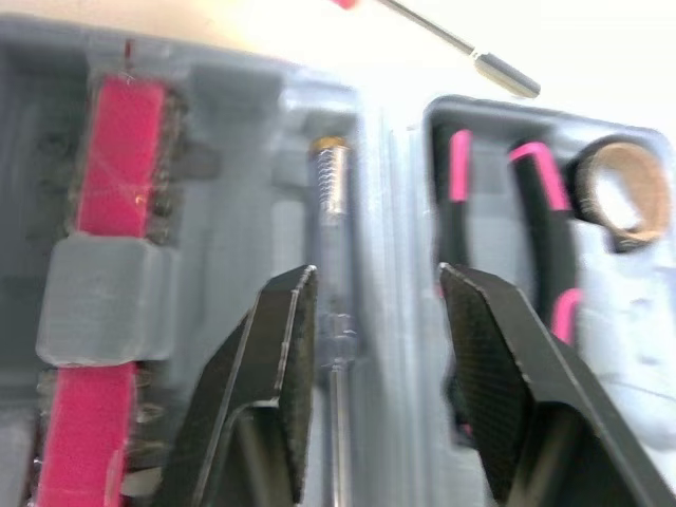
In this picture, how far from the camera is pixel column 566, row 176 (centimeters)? 15.2
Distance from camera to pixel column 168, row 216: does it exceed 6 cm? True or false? True.
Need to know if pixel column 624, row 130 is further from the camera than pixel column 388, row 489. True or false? True.
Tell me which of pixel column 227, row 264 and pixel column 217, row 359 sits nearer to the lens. pixel column 217, row 359
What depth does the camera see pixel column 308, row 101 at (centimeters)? 12.7
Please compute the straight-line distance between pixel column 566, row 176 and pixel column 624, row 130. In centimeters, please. 3.7
